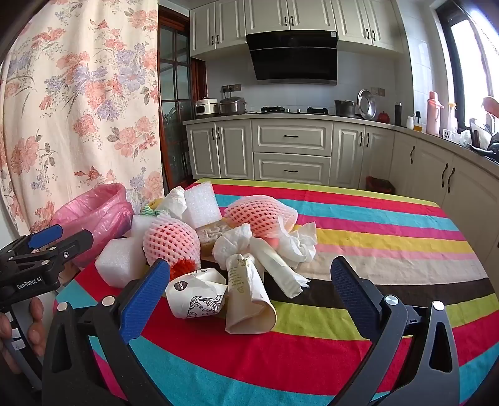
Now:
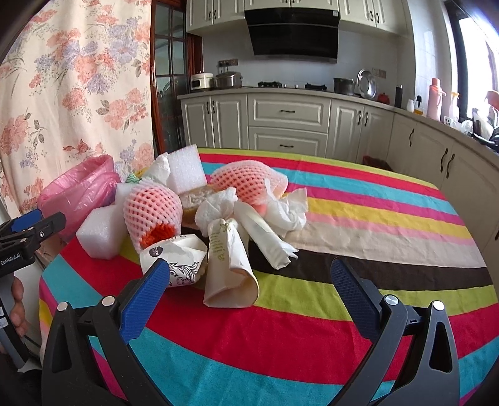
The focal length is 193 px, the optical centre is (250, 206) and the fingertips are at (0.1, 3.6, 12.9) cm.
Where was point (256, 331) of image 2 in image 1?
[274, 353]
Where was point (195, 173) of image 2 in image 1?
[211, 209]
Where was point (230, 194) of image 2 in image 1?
[245, 231]
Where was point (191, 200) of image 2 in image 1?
[208, 234]
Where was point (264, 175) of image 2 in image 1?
[275, 210]
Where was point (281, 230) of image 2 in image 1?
[293, 262]
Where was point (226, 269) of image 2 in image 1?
[247, 301]
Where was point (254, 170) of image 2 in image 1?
[266, 205]
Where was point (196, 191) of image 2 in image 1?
[211, 226]
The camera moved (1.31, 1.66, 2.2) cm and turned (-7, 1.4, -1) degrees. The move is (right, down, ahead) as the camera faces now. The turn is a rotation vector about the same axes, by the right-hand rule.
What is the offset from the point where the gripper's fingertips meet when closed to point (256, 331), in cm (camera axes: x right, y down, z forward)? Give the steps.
Same point in image 1: (274, 353)
Lens distortion: too large to triangulate
Depth by eye ≈ 15.3 cm
Right of the camera ≈ 0.6 cm
Down from the camera ≈ 11.6 cm
Offset = (right, down, depth) - fingertips = (0.6, 11.6, 15.3) - (0.1, 3.6, 12.9) = (0.5, 8.0, 2.4) cm
If I closed now, would that point be between the fingertips? no
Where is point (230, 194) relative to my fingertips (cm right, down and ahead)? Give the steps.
Same point in image 1: (245, 231)
Lens distortion: small
Without the rotation = (245, 231) rotated by (7, -1.4, 1) degrees = (240, 207)
Parallax in y = 207 - 194 = 13 px
Pixels from centre = 207 - 206 = 1 px
Depth = (focal length × move down - pixels from centre × move ahead) / parallax = (193 × 1.66 - 1 × 2.2) / 13 = (320.38 - 2.2) / 13 = 318.18 / 13 = 24.5 cm
Right of the camera = (x - centre x) × depth / focal length = (230 - 250) × 24.5 / 193 = -2.5 cm
Down from the camera = (y - centre y) × depth / focal length = (194 - 206) × 24.5 / 193 = -1.5 cm
Offset = (right, down, depth) - fingertips = (-2.5, -1.5, 24.5) - (0.1, 3.6, 12.9) = (-2.6, -5.1, 11.6) cm
If I closed now, would that point be between the fingertips? no
